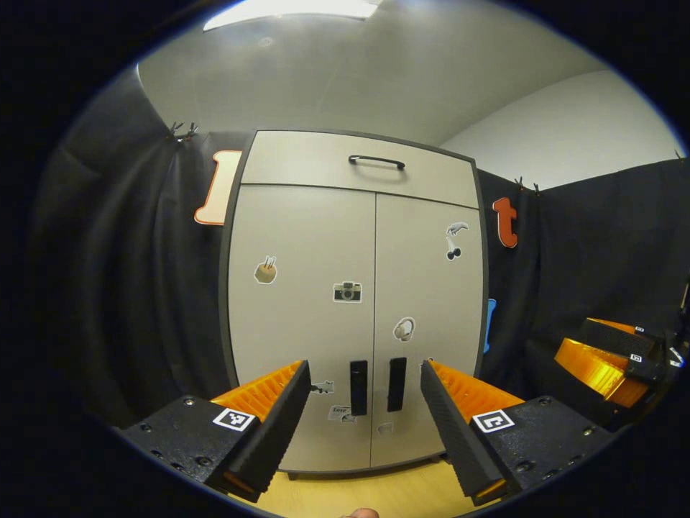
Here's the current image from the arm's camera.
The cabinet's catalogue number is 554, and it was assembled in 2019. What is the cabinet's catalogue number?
The cabinet's catalogue number is 554.
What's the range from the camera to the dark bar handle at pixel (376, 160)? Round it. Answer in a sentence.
From the viewpoint of this photo, the dark bar handle at pixel (376, 160) is 39 cm away.
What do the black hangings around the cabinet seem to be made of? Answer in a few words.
Fabric
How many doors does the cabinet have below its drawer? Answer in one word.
Two
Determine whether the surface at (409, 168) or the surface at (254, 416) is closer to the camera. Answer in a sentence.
In this photo, of the surface at (409, 168) and the surface at (254, 416), the one closer to the camera is the surface at (254, 416).
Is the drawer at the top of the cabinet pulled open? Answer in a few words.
No, it's closed.
